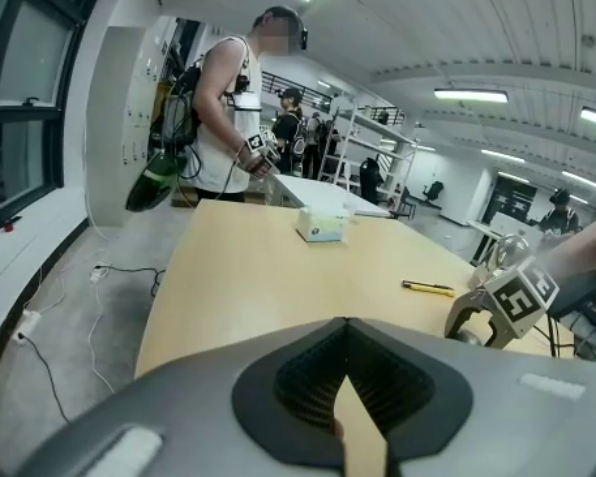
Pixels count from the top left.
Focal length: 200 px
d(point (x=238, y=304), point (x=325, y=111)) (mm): 4999
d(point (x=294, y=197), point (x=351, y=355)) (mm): 1007
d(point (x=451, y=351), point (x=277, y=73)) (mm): 5491
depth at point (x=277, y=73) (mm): 3848
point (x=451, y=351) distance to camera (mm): 56
